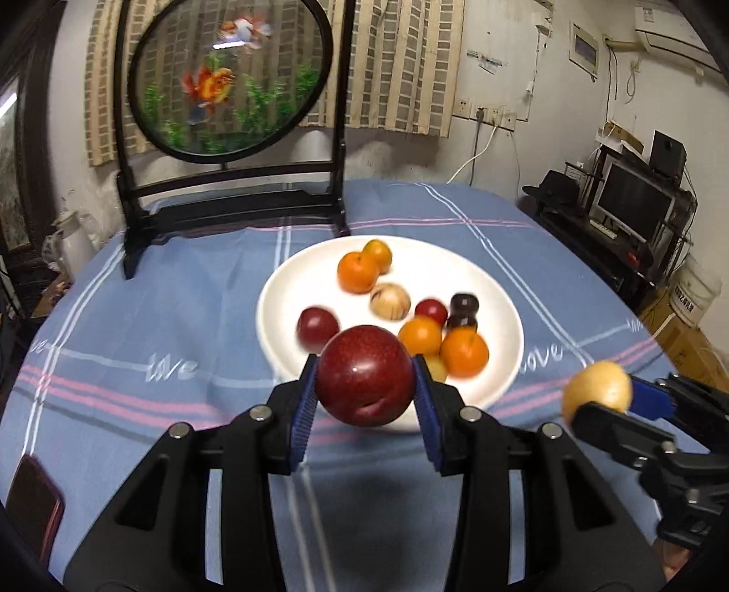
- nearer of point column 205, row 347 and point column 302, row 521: Point column 302, row 521
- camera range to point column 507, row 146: 105.0 cm
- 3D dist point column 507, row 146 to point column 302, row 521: 140.9 cm
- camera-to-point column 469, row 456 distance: 6.2 cm
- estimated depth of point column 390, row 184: 59.1 cm
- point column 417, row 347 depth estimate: 22.1 cm
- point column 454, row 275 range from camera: 32.9 cm
